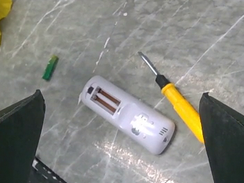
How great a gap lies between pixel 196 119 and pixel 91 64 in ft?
0.611

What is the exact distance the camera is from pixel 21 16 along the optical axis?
537mm

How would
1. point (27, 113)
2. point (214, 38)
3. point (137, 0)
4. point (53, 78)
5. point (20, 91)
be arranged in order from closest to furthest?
point (27, 113) < point (214, 38) < point (137, 0) < point (53, 78) < point (20, 91)

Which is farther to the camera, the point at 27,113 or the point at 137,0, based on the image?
the point at 137,0

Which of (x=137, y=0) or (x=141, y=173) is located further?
(x=137, y=0)

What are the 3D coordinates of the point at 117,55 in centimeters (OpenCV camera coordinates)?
(-0.6, -5.2, 39.7)

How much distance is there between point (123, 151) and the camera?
0.359 metres

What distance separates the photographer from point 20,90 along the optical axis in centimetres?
48.6

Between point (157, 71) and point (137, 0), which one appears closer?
point (157, 71)

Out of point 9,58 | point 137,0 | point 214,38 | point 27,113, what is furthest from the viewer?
point 9,58

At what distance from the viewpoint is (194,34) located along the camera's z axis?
345mm

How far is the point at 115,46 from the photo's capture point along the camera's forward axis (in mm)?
404

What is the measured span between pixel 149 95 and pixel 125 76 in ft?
0.158

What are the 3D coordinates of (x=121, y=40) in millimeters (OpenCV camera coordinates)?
(-1, -75, 401)

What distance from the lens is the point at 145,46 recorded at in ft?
1.239

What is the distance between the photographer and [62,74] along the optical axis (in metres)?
0.445

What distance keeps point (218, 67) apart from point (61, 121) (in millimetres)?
242

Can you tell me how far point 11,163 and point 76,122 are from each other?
0.296 metres

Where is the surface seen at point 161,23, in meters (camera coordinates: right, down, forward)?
(0.055, -0.095, 0.373)

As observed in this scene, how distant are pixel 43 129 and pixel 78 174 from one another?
9.8 cm

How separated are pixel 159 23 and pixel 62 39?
17.8 cm

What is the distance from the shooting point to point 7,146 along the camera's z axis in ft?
0.359

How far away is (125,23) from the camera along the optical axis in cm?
40.4
